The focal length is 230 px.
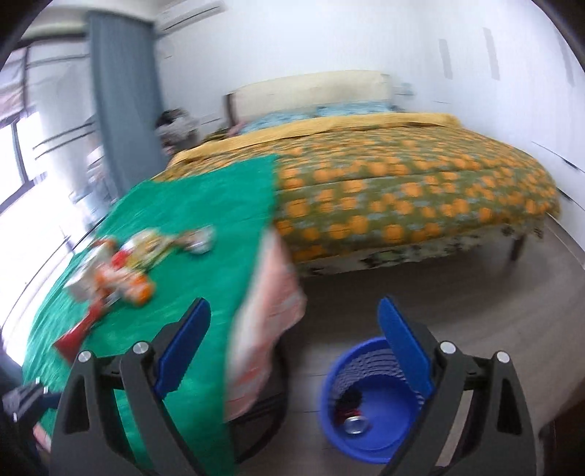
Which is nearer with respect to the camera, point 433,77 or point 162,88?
point 433,77

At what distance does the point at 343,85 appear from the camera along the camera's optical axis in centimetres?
180.2

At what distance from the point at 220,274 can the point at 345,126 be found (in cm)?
109.7

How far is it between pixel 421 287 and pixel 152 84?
10.209 feet

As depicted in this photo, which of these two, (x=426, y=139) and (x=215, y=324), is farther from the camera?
(x=426, y=139)

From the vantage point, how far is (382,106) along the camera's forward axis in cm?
173.9

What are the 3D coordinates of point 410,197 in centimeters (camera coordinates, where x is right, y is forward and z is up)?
(28.4, 48.3, 10.7)

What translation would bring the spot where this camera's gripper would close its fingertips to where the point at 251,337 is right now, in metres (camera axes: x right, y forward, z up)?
(-0.043, 0.078, -0.059)

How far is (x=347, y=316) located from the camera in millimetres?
719

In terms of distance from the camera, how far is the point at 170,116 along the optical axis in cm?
191.0

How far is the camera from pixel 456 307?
0.620 metres

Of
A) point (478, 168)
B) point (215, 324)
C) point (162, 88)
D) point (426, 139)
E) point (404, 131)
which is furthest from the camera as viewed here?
point (162, 88)

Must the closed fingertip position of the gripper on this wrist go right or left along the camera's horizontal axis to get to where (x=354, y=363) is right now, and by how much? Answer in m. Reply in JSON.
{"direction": "right", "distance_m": 0.123}

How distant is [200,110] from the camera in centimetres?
214.7

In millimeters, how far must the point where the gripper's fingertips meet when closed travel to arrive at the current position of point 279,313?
193

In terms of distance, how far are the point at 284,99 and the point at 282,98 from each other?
1.9 cm

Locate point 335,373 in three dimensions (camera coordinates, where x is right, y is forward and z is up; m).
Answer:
(0.077, 0.350, -0.237)

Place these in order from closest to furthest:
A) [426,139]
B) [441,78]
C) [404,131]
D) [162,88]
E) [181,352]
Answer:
[181,352]
[426,139]
[404,131]
[441,78]
[162,88]

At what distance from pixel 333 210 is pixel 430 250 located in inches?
14.71

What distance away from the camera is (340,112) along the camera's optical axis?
174.7 centimetres

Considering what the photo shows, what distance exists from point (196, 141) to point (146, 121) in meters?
0.773

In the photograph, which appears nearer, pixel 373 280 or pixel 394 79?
pixel 373 280

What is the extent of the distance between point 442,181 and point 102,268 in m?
0.750

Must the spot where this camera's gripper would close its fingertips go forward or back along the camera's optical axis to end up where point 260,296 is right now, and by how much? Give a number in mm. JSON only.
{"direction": "forward", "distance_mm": 123}

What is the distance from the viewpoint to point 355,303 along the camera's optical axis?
0.760 metres

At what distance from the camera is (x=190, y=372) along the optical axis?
6.68 inches

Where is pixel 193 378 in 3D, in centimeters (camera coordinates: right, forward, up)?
(-9.2, 16.4, -12.6)
